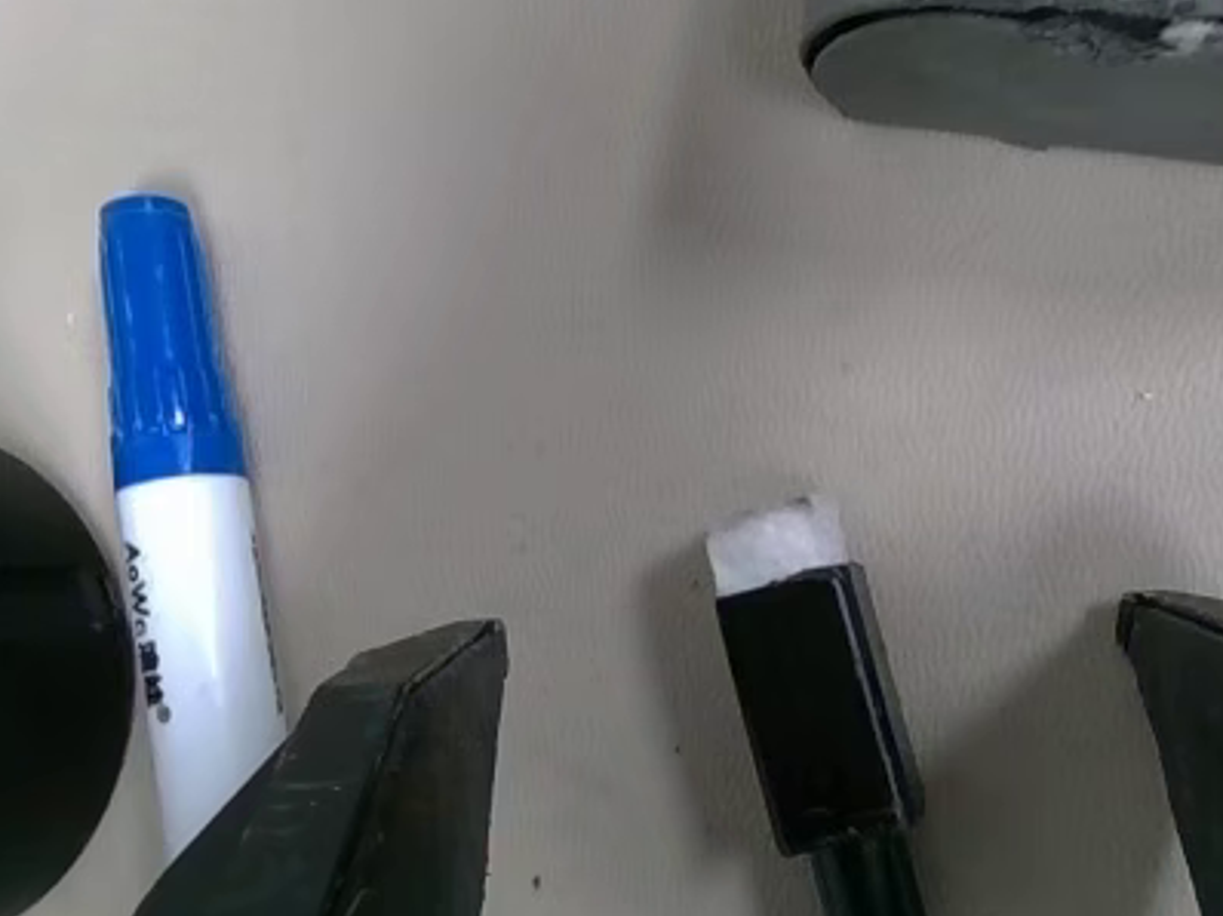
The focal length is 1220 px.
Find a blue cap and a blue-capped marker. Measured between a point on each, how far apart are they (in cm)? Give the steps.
Blue cap: pixel (173, 425), depth ~ 12.2 cm
Blue-capped marker: pixel (216, 711), depth ~ 12.0 cm
Difference in the image plane ~ 2.9 cm
Depth difference = 12.2 - 12.0 = 0.2 cm
Distance = sqrt(difference in the image plane**2 + depth difference**2) = sqrt(2.9**2 + 0.2**2) = 2.9 cm
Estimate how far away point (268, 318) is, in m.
0.13
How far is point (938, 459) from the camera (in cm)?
11.0
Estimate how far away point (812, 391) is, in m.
0.11
